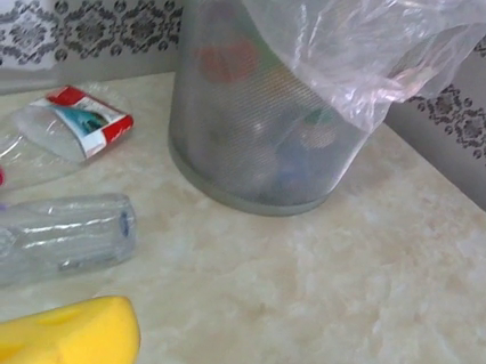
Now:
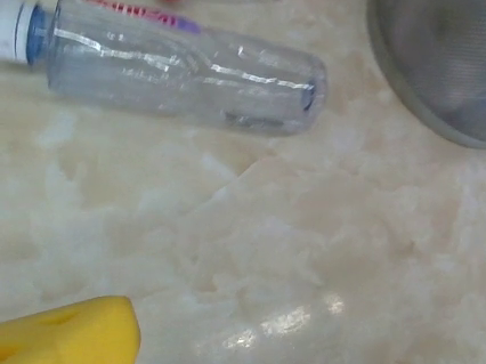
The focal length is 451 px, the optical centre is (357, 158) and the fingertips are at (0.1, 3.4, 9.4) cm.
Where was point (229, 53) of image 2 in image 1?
[40, 215]
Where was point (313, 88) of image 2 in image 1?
[124, 215]
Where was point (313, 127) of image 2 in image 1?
[144, 249]
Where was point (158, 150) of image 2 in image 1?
out of view
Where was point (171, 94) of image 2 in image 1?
[2, 268]
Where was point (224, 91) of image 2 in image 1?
[48, 248]
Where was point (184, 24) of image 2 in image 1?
out of view
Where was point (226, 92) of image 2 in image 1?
[50, 248]
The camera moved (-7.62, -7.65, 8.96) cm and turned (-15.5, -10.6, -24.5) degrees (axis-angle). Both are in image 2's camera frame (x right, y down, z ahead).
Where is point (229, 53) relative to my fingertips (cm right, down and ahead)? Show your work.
In image 1: (40, 215)
Lens distortion: small
Without the rotation = (40, 215) rotated by (15.5, 10.6, 24.5) degrees = (170, -16)
Disparity in y = -16 - 53 = -69 px
Pixels from centre = -16 - 158 = -174 px
Depth = (focal length * move down - pixels from centre * move ahead) / disparity = (451 * (-7.65) - (-174) * 8.96) / (-69) = (-3450.15 - (-1559.04)) / (-69) = -1891.11 / (-69) = 27.4 cm
Right of the camera = (x - centre x) * depth / focal length = (229 - 357) * 27.4 / 451 = -7.8 cm
Down from the camera = (y - centre y) * depth / focal length = (53 - 158) * 27.4 / 451 = -6.4 cm
Offset = (right, down, depth) - fingertips = (-7.8, -6.4, 27.4) - (0.1, 3.4, 9.4) = (-7.9, -9.8, 18.0) cm
Between the fingers? no
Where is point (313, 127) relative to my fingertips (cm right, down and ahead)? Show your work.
In image 1: (144, 249)
Lens distortion: small
Without the rotation = (144, 249) rotated by (15.5, 10.6, 24.5) degrees = (244, 54)
Disparity in y = 54 - 127 = -73 px
Pixels from centre = 54 - 158 = -104 px
Depth = (focal length * move down - pixels from centre * move ahead) / disparity = (451 * (-7.65) - (-104) * 8.96) / (-73) = (-3450.15 - (-931.84)) / (-73) = -2518.31 / (-73) = 34.5 cm
Right of the camera = (x - centre x) * depth / focal length = (313 - 357) * 34.5 / 451 = -3.4 cm
Down from the camera = (y - centre y) * depth / focal length = (127 - 158) * 34.5 / 451 = -2.4 cm
Offset = (right, down, depth) - fingertips = (-3.4, -2.4, 34.5) - (0.1, 3.4, 9.4) = (-3.5, -5.8, 25.1) cm
Between the fingers? no
